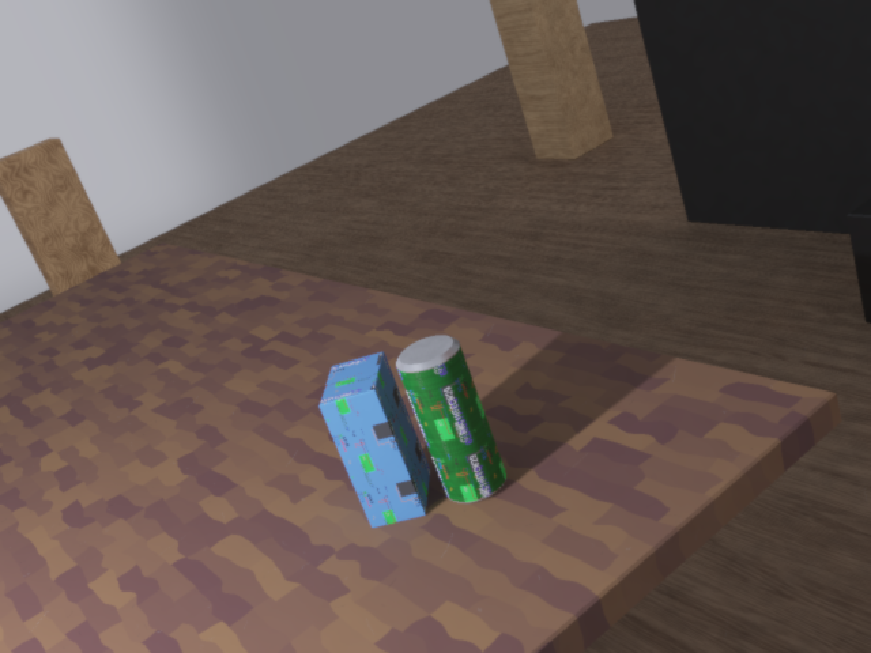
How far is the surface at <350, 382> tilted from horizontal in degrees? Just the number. 0
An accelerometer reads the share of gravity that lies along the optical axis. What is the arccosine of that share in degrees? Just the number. 68
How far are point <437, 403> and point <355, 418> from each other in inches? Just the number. 3
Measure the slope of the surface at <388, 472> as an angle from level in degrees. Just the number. 90
